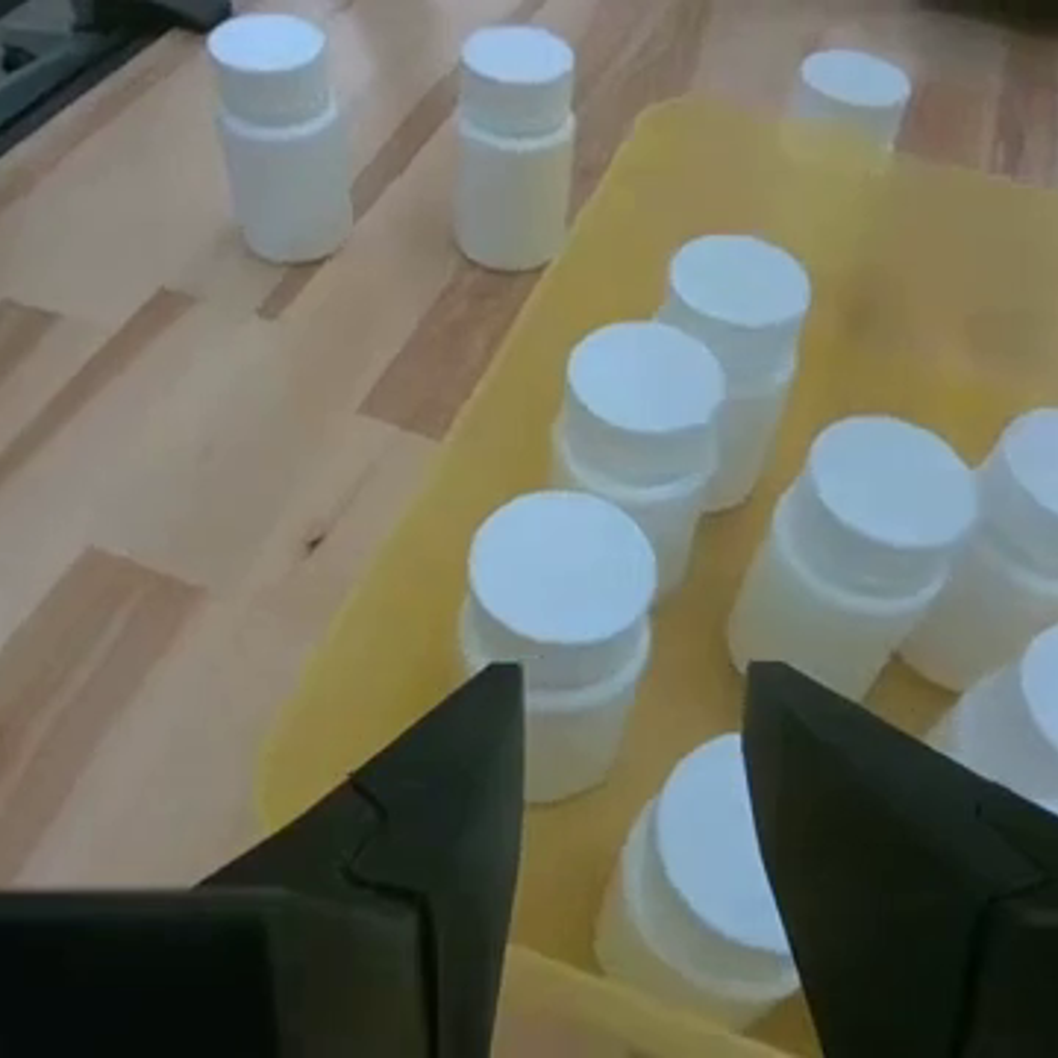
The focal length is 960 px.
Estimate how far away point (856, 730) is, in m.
0.085
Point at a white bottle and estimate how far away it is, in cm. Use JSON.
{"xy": [877, 509], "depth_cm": 19.3}
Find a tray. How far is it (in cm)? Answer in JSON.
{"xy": [983, 318], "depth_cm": 31.3}
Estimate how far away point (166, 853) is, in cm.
21.3
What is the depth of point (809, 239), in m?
0.311
